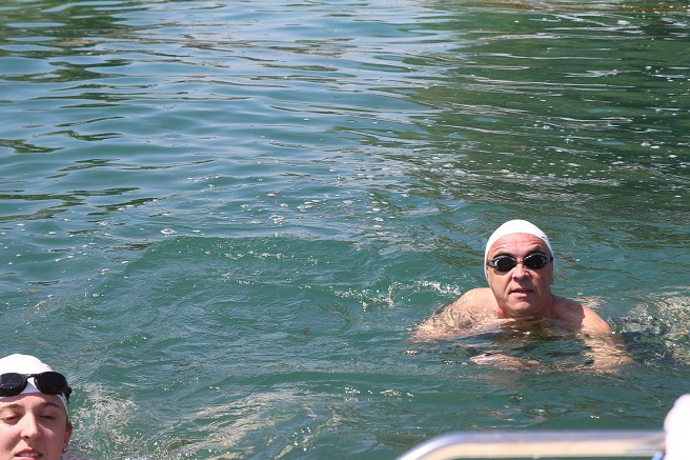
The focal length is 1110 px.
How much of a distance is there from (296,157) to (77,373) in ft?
11.1

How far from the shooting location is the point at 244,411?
16.8 ft

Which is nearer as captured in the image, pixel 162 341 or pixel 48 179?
pixel 162 341

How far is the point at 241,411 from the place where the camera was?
16.8ft

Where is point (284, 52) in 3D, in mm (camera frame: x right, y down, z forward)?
(-655, -1928, 12024)

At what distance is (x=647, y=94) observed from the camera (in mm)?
10196

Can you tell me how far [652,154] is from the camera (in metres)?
8.43

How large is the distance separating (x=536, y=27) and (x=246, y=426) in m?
9.34

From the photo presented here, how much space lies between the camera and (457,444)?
2234mm

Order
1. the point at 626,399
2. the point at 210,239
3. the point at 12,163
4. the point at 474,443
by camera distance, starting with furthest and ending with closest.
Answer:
the point at 12,163
the point at 210,239
the point at 626,399
the point at 474,443

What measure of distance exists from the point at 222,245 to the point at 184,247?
232mm

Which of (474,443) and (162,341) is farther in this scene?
(162,341)

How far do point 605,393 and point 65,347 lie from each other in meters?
2.71

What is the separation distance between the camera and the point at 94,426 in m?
5.12

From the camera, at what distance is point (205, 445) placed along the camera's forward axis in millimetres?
4894

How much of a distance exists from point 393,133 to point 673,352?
12.9ft

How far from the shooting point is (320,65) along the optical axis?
11397 mm

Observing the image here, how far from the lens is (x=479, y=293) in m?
6.13

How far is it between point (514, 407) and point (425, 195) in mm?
2833

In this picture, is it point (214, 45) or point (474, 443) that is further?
point (214, 45)

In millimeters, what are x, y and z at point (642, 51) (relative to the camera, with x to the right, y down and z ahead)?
(3267, -1965, 12028)

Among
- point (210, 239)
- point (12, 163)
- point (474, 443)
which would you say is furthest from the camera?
point (12, 163)

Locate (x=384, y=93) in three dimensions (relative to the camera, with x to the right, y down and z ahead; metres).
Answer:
(0.37, -1.27, 10.24)
